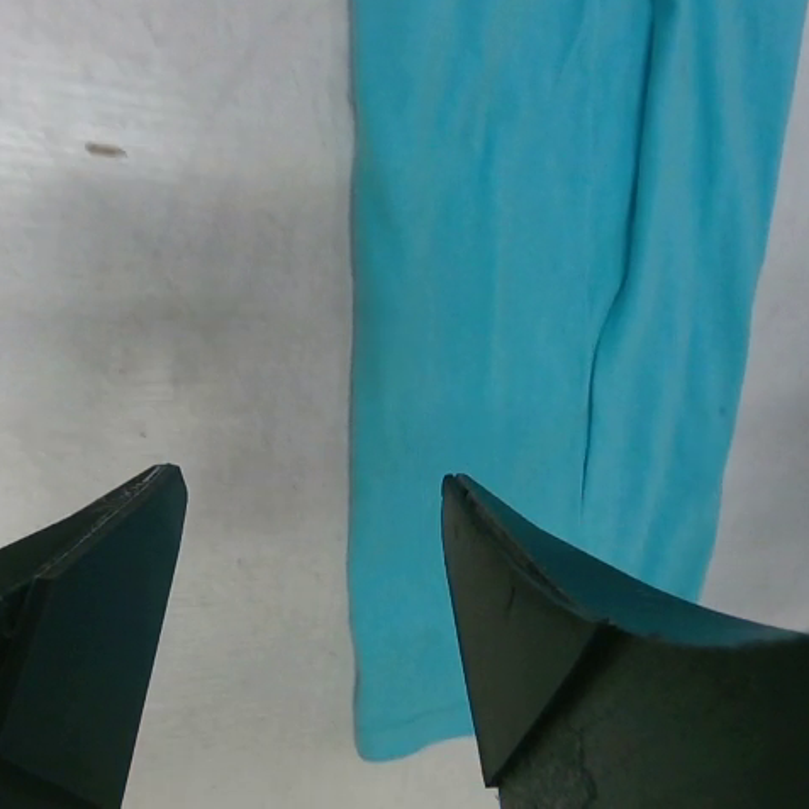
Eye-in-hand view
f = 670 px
how much further does the gripper need to advance to be level with the cloth at x=567, y=155
Answer: It's 17.6 cm.
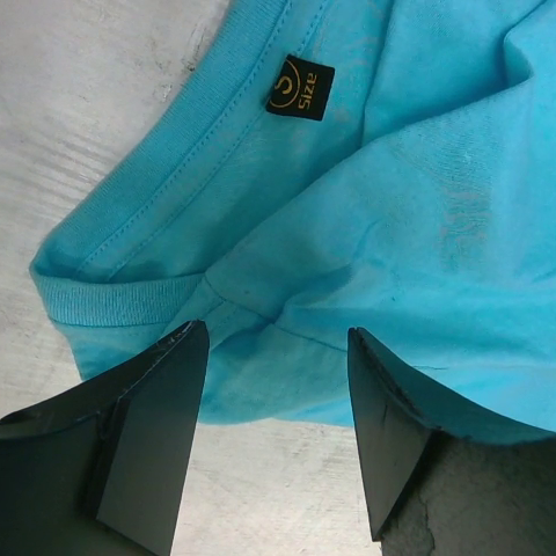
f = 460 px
how much further does the gripper need to advance to be level with the size tag at x=299, y=95
Answer: It's 4.4 cm.
